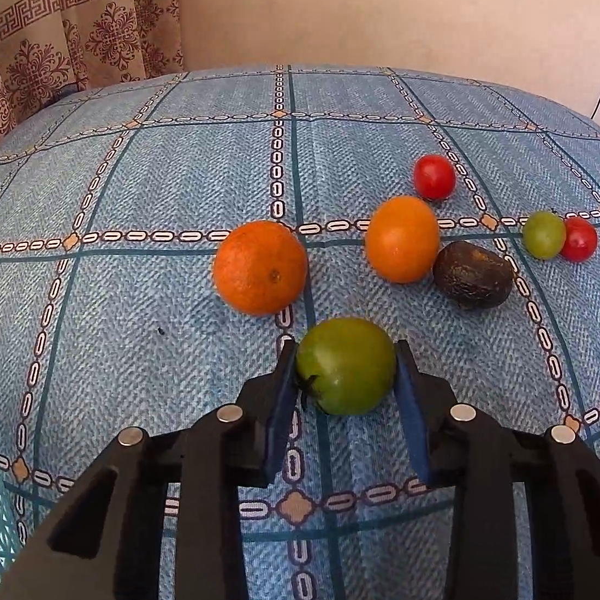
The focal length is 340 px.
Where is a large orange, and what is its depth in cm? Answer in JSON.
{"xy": [260, 267], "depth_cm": 12.1}
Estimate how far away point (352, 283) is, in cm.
15.7
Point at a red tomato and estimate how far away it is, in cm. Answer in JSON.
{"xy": [580, 238], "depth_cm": 16.9}
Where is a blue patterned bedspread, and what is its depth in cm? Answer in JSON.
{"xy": [140, 323], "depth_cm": 12.8}
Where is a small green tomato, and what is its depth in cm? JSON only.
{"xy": [543, 234], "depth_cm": 16.7}
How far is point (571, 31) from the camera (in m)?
0.723
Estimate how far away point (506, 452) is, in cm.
6.1
